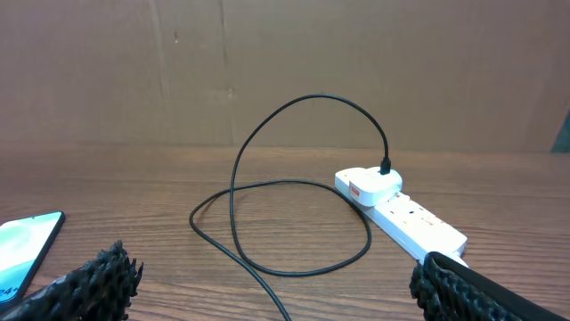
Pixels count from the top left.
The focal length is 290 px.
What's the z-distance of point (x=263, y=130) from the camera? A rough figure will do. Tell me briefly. Point (x=263, y=130) sits about 63 cm away.
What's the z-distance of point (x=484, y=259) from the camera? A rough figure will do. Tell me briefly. Point (x=484, y=259) sits about 33 cm away.
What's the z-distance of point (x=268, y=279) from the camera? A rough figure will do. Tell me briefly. Point (x=268, y=279) sits about 31 cm away.
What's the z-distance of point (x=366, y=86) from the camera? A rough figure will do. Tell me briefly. Point (x=366, y=86) sits about 57 cm away.
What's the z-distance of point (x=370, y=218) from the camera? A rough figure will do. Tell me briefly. Point (x=370, y=218) sits about 40 cm away.
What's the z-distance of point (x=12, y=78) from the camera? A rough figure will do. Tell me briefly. Point (x=12, y=78) sits about 64 cm away.
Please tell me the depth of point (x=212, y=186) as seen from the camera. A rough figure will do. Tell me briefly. About 49 cm from the camera.
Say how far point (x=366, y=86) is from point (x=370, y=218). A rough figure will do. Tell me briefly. Around 29 cm.
